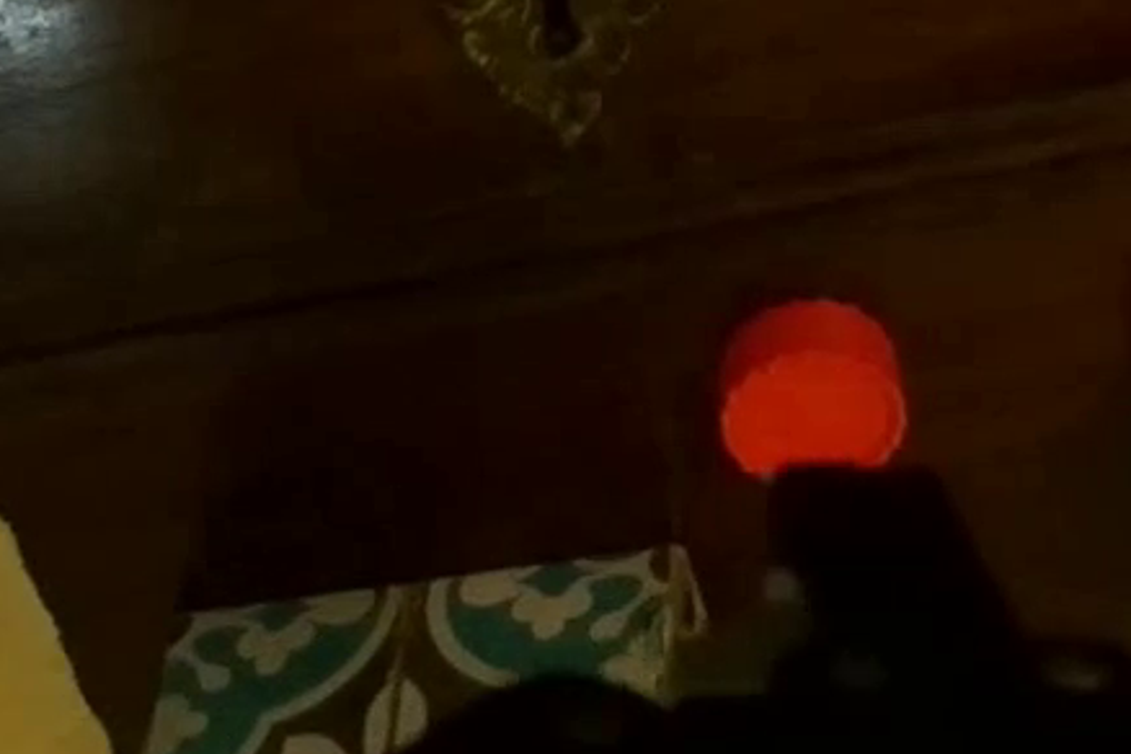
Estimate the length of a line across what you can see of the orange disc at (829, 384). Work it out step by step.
Actual size: about 3.2 cm
Edges: (718, 395), (901, 378)
Size in pixels = sqrt((901 - 718)^2 + (395 - 378)^2) = 184 px
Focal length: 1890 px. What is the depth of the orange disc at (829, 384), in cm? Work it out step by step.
Distance = focal length * actual size / size in pixels = 1890 * 3.2 / 184 = 32.9 cm
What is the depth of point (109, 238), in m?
0.34
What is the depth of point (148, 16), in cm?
31.1
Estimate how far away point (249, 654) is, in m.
0.39
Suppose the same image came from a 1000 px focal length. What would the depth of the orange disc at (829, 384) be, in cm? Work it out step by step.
Distance = focal length * actual size / size in pixels = 1000 * 3.2 / 184 = 17.4 cm
